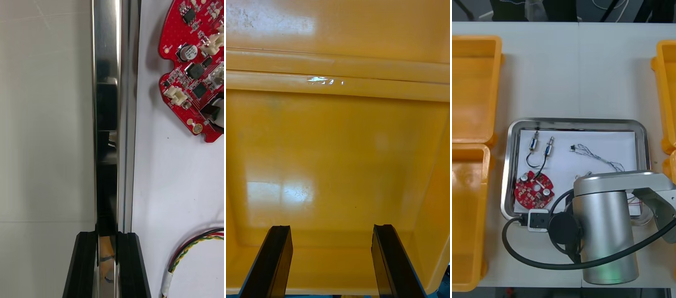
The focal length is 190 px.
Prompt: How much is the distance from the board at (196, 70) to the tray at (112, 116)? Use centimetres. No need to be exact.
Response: 6 centimeters.

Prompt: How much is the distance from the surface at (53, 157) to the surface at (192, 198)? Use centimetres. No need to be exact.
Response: 10 centimeters.

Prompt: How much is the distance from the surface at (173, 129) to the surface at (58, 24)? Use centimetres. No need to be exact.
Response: 9 centimeters.

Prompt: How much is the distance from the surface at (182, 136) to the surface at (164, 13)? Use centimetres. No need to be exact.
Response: 7 centimeters.

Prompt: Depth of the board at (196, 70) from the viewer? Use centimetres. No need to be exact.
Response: 10 centimeters.

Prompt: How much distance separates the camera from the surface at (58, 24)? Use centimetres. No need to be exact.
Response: 10 centimeters.

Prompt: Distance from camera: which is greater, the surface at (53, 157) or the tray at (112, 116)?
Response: The surface at (53, 157).

